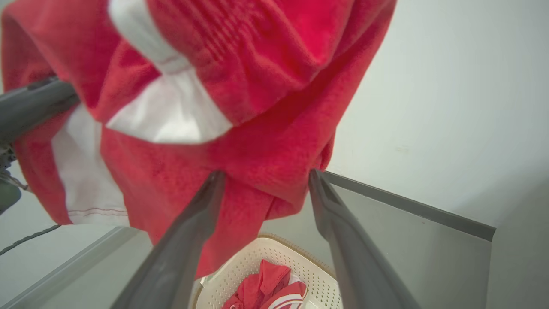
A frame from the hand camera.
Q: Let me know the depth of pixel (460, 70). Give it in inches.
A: 14.3
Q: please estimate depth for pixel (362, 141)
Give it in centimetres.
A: 58.7
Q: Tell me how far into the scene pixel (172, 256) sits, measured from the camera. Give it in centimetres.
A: 6.4
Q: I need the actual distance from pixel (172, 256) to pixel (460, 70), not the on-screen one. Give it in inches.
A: 20.3
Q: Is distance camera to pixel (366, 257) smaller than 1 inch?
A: No.
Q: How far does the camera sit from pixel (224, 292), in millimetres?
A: 430
